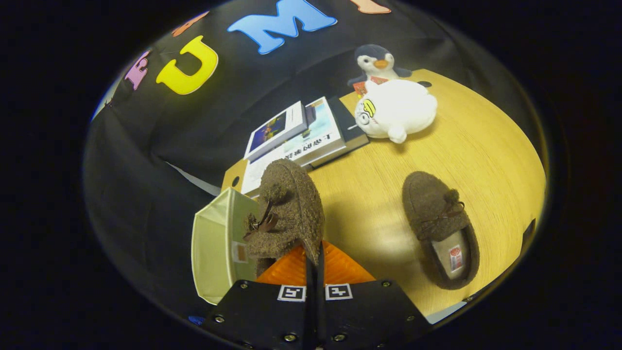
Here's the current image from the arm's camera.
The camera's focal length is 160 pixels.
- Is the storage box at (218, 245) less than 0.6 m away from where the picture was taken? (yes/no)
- yes
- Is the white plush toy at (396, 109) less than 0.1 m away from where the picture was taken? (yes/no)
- no
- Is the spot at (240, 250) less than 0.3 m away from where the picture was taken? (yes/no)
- yes
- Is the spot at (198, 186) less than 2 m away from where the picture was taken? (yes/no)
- yes
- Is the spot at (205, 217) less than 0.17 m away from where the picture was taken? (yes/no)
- no
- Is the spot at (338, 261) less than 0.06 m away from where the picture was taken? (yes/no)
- no
